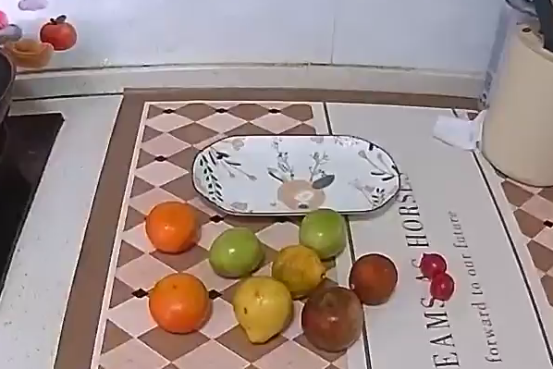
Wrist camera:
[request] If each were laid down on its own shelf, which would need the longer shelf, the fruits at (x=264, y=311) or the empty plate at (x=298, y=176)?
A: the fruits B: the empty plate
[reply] B: the empty plate
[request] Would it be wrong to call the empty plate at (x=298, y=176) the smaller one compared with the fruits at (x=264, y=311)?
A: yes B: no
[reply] A: yes
